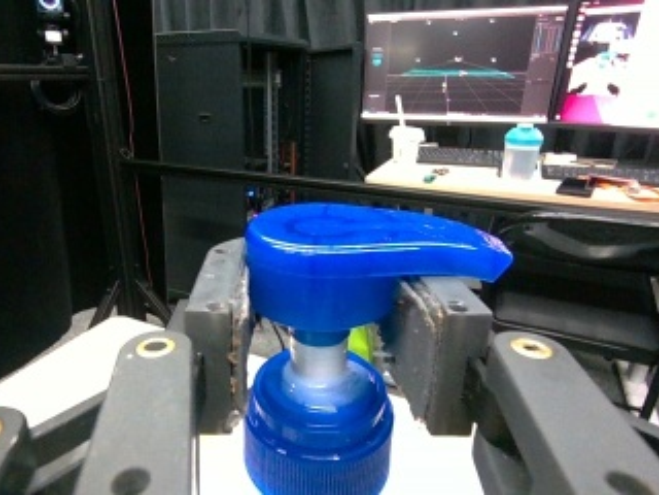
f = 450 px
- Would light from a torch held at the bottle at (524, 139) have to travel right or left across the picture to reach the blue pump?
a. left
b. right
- a
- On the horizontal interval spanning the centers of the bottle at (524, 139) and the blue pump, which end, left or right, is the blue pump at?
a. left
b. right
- a
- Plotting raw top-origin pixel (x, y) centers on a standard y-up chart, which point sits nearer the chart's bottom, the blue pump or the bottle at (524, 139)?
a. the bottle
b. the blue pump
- a
